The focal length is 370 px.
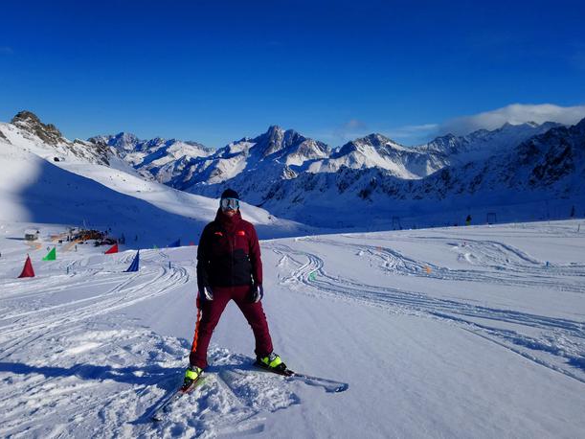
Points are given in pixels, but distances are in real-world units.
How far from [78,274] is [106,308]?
868 cm

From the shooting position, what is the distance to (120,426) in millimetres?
3254

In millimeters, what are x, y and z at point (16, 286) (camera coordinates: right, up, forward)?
(-9624, -2327, 12545)

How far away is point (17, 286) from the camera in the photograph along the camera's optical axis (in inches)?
494

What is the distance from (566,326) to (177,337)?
6.27m

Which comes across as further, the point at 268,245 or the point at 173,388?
the point at 268,245

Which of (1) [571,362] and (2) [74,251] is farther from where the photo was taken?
(2) [74,251]

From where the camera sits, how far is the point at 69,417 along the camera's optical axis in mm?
3403

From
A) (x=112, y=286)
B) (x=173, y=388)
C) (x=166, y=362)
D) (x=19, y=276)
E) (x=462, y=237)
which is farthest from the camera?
(x=462, y=237)

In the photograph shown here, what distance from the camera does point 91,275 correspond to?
15.3 metres

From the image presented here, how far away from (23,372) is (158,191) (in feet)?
254

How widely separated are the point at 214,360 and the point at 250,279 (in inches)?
51.8

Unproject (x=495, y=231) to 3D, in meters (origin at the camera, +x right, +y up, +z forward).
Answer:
(14.62, -0.88, 27.02)

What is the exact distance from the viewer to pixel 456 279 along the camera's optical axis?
1179 cm

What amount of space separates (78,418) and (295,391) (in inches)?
81.9

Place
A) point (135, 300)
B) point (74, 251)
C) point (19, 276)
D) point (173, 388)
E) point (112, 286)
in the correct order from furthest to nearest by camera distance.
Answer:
point (74, 251) > point (19, 276) > point (112, 286) > point (135, 300) > point (173, 388)

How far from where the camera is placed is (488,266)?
14.0 meters

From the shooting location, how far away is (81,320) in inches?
280

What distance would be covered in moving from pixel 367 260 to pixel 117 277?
11.0 metres

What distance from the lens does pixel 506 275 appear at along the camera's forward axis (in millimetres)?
11964

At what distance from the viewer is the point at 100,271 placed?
16687 mm

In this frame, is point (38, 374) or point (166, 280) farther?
point (166, 280)

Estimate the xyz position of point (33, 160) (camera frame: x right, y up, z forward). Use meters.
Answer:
(-42.00, 9.53, 58.49)
